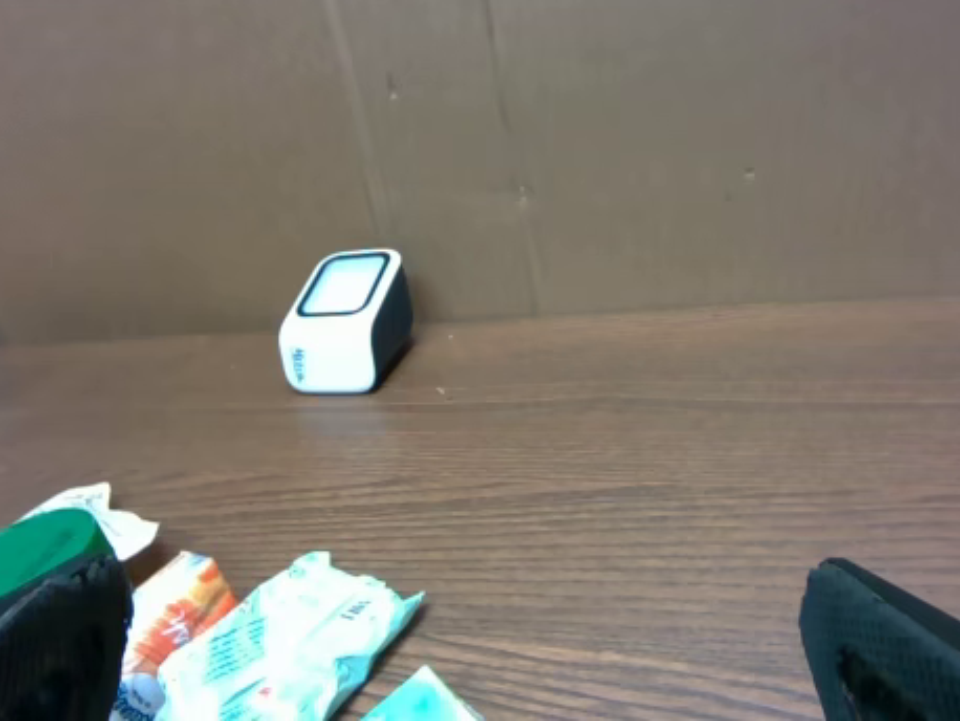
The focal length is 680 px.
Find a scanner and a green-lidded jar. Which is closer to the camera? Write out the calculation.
Scanner: pixel (346, 321), depth ≈ 56.3 cm
Green-lidded jar: pixel (15, 560), depth ≈ 30.2 cm
Comparison: 30.2 < 56.3
Closer: green-lidded jar
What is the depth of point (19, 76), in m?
0.738
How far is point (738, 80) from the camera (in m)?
0.526
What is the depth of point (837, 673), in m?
0.086
